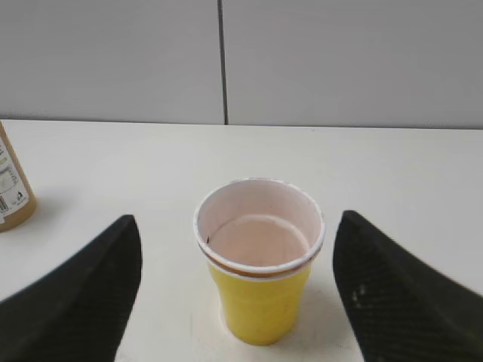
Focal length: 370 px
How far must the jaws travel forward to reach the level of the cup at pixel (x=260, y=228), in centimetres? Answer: About 10.1 cm.
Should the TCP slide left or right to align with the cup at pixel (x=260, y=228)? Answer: Right.
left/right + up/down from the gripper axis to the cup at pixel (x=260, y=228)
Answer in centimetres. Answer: Right 1.5 cm / down 6.1 cm.
